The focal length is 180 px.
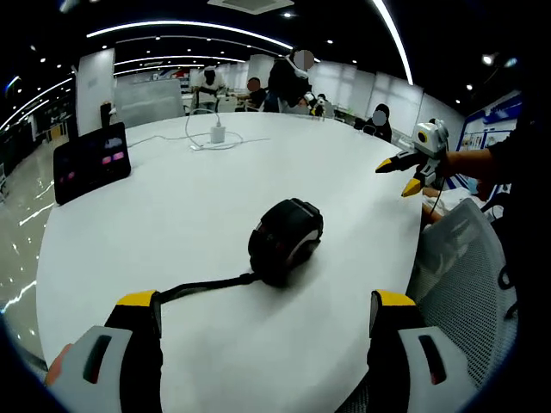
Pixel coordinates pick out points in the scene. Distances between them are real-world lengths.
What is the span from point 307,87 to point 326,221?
1560 millimetres

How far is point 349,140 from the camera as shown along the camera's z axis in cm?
97.1

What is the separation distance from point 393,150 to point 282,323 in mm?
1526

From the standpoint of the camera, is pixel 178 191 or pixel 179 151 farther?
pixel 179 151

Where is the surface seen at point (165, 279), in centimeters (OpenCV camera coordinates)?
(-12.3, 8.2, 17.7)

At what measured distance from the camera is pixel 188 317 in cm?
14.7

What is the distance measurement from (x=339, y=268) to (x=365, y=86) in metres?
6.08

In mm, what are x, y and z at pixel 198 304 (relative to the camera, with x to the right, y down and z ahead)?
(-76, 100, 163)

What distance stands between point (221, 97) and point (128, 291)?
3.50m

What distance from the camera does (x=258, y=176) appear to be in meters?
0.40

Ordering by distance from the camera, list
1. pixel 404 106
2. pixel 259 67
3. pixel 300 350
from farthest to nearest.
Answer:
pixel 259 67 → pixel 404 106 → pixel 300 350

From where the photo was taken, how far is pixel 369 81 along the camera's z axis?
3875 millimetres

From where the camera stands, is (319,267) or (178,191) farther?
(178,191)

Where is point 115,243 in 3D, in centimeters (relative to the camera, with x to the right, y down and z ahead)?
(-22.9, 5.0, 19.3)

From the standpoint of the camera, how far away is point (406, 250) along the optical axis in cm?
27.7

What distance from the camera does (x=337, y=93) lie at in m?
4.78

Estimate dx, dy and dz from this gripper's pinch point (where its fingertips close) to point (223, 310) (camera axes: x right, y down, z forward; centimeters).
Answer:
(-5.2, 4.5, 4.8)

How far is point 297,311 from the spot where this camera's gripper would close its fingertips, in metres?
0.08

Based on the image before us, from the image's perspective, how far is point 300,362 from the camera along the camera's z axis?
12.8cm

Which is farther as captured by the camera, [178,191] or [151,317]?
[178,191]

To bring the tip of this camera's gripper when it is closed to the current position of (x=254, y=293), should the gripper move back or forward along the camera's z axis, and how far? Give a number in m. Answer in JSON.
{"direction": "forward", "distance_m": 0.070}

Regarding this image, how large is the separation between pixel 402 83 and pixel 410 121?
1169 mm

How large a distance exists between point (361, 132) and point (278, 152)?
4.491ft

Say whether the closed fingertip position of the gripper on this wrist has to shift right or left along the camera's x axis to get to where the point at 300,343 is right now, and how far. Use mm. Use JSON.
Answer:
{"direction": "right", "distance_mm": 26}

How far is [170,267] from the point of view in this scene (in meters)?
0.19

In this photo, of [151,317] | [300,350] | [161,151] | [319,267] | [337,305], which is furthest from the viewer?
[161,151]

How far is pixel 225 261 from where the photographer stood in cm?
21.7
